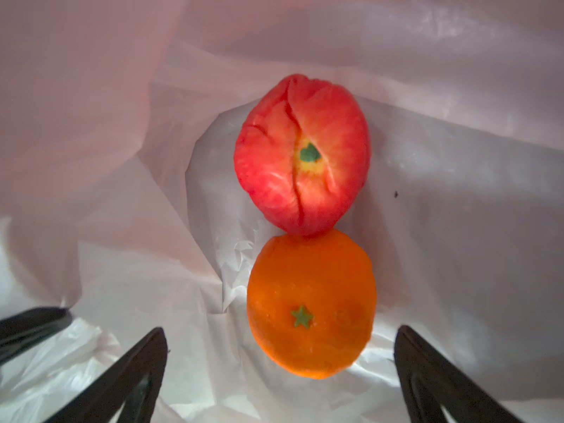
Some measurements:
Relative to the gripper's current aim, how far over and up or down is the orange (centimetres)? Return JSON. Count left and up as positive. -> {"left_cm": -1.5, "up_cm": 0.6}
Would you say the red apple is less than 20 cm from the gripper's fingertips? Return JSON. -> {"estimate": true}
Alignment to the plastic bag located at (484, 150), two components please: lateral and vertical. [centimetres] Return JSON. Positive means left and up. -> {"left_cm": -11.5, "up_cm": 5.5}
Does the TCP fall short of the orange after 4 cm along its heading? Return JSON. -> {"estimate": false}
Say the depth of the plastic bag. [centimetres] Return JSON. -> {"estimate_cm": 13.3}
